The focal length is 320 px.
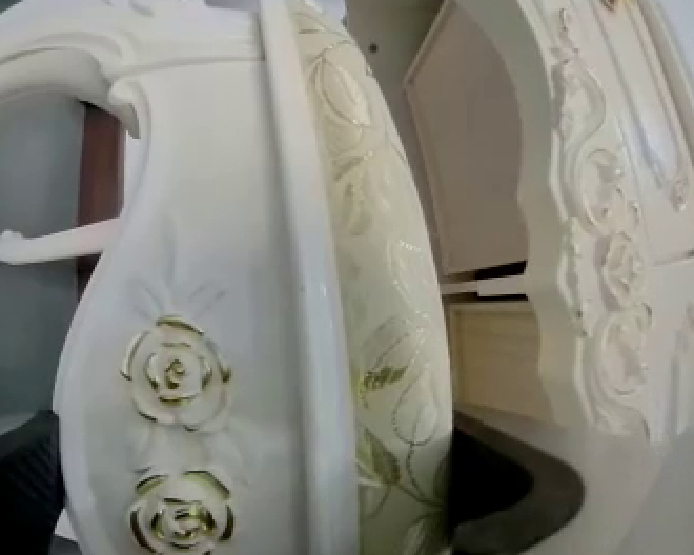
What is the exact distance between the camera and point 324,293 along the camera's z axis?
0.082 metres

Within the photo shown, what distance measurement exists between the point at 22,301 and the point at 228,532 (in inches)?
18.34

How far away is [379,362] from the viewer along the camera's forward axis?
89 millimetres

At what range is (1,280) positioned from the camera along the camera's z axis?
25.1cm

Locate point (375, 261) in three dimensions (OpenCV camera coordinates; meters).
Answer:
(0.008, -0.004, 0.093)

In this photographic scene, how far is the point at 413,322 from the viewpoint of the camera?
9.3 cm

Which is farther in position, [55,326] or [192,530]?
[55,326]

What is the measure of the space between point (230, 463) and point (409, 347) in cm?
5.8

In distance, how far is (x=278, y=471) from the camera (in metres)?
0.075

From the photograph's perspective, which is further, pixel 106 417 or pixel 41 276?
pixel 41 276

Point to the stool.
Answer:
(209,362)

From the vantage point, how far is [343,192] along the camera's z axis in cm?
9.3

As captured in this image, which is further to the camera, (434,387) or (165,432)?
(434,387)

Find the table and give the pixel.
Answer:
[606,215]

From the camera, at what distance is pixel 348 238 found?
0.300 feet

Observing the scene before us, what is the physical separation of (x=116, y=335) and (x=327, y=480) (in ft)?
0.226

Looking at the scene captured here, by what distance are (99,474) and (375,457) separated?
0.078m

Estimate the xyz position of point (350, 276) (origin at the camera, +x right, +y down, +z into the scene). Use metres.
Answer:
(0.001, 0.000, 0.090)

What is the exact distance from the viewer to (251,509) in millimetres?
72
